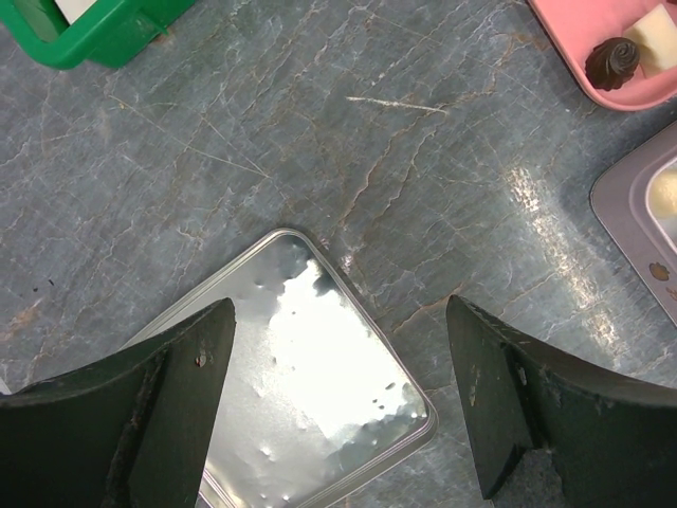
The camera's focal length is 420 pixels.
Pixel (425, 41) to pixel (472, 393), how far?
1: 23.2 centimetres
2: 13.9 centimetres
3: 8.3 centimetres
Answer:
1: 23.2 centimetres
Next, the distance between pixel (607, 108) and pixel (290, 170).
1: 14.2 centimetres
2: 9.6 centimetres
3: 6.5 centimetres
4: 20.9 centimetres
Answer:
4: 20.9 centimetres
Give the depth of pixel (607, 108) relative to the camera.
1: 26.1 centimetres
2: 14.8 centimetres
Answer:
1: 26.1 centimetres
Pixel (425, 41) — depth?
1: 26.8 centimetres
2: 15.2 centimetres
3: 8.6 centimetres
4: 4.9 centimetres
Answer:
1: 26.8 centimetres
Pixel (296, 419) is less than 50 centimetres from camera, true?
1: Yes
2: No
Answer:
1: Yes
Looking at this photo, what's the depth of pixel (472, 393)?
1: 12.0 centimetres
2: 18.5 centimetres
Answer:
1: 12.0 centimetres
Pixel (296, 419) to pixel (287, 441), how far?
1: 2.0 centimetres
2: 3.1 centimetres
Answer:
1: 2.0 centimetres
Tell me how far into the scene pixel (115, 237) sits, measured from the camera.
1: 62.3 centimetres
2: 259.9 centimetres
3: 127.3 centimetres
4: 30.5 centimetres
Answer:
4: 30.5 centimetres
